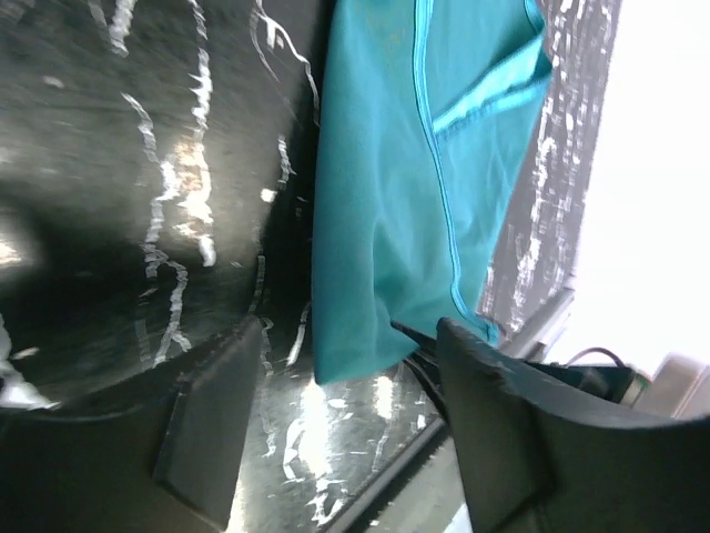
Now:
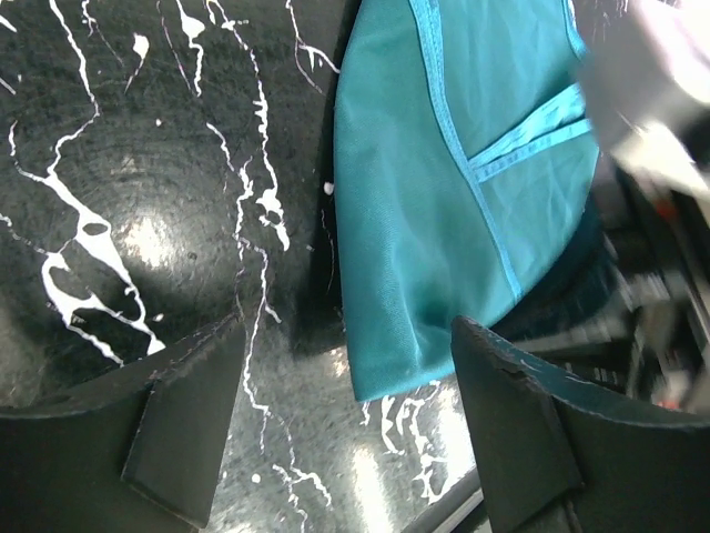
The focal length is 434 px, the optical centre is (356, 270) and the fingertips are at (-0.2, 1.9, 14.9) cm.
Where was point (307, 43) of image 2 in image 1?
[267, 13]
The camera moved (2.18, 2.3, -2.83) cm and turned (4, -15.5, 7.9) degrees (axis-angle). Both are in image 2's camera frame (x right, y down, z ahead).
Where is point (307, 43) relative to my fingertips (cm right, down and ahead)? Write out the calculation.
Same point in image 1: (267, 13)
Lens distortion: small
With the camera's turn undone = (267, 13) rotated by (-4, 15.5, -7.9) degrees = (356, 64)
Disparity in x = 356 - 307 = 49 px
Pixels from centre = 356 - 356 = 0 px
Depth = (focal length * move right - pixels from centre * move ahead) / disparity = (434 * 2.18 - 0 * (-2.83)) / 49 = (946.12 - 0) / 49 = 946.12 / 49 = 19.3 cm
Right of the camera = (x - centre x) * depth / focal length = (307 - 356) * 19.3 / 434 = -2.2 cm
Down from the camera = (y - centre y) * depth / focal length = (43 - 270) * 19.3 / 434 = -10.1 cm
Offset = (right, down, depth) - fingertips = (-2.2, -10.1, 19.3) - (-0.2, 1.9, 14.9) = (-2.0, -12.0, 4.4) cm
Between the fingers? no
